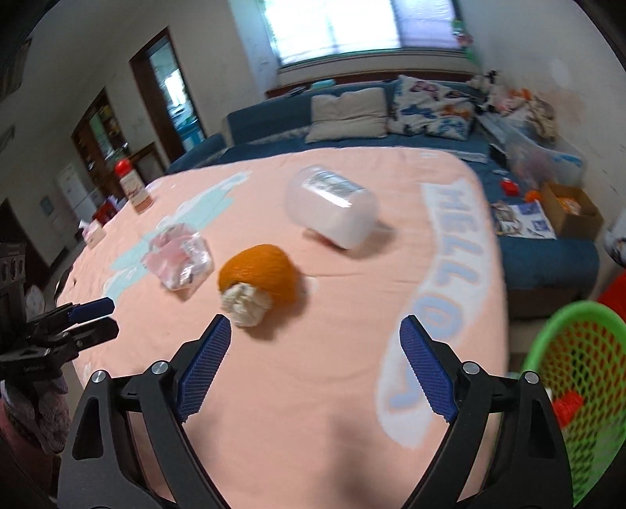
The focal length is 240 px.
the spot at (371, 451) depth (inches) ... 5.3
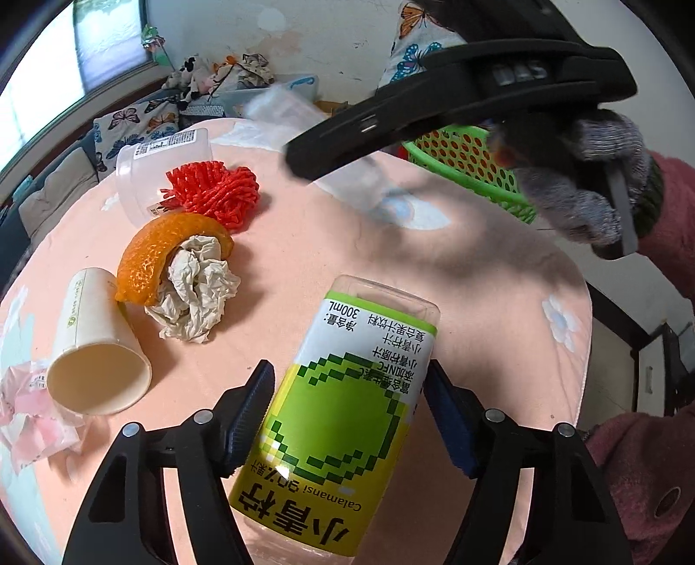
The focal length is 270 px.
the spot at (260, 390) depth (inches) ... 3.6
